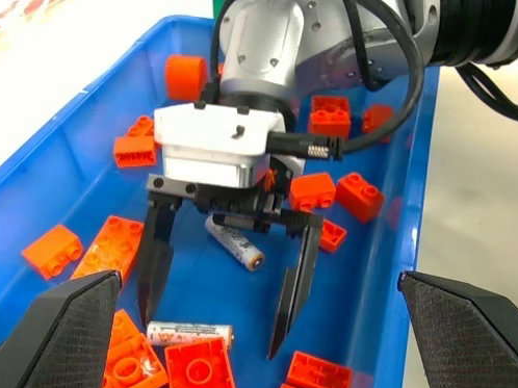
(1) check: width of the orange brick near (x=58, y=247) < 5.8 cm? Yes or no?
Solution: Yes.
